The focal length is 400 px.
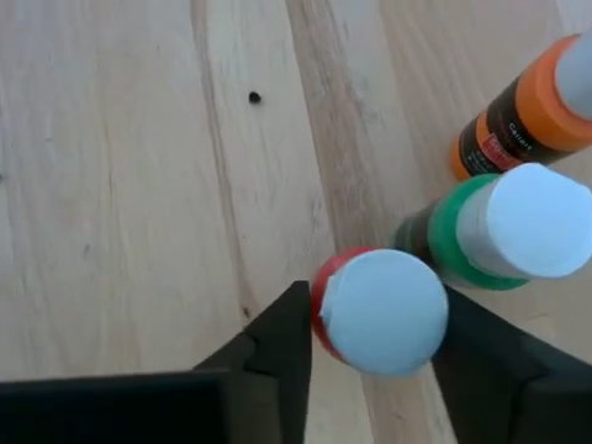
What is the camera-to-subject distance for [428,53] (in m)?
0.19

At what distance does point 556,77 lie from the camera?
0.353 ft

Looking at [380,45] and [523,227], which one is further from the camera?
[380,45]

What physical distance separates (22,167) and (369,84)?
163mm

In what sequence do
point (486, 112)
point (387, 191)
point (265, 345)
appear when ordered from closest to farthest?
point (265, 345) → point (486, 112) → point (387, 191)

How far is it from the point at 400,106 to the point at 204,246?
11.3cm

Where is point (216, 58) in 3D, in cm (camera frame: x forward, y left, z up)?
(19.4, 3.7, 7.8)

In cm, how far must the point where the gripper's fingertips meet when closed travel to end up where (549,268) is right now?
4.5

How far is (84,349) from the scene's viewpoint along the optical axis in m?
0.18

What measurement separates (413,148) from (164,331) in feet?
0.46

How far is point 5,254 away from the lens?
0.18m

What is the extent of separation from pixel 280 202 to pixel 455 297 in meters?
0.11

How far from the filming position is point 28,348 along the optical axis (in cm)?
17.9

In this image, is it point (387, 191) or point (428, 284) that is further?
point (387, 191)

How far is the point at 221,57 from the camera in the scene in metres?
0.19

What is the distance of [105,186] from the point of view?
0.19m

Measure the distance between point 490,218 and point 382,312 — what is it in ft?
0.10

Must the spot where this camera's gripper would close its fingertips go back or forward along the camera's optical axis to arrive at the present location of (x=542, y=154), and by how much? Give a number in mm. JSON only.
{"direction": "forward", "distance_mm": 19}

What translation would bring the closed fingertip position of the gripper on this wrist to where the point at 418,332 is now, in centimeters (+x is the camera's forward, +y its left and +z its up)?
(-2.8, -0.5, -0.2)

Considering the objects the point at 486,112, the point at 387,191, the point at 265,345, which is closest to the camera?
the point at 265,345

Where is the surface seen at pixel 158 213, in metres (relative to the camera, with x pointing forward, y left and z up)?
(0.185, 0.061, 0.004)

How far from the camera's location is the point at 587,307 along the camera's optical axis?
17.5cm

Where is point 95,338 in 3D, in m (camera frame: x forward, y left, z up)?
(0.179, 0.086, -0.050)

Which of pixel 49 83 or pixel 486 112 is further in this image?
pixel 49 83

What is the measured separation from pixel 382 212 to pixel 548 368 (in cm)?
12.9

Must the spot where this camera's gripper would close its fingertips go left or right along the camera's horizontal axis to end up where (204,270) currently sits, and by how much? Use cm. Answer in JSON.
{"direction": "left", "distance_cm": 6.1}

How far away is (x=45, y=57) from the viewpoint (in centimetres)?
19.6
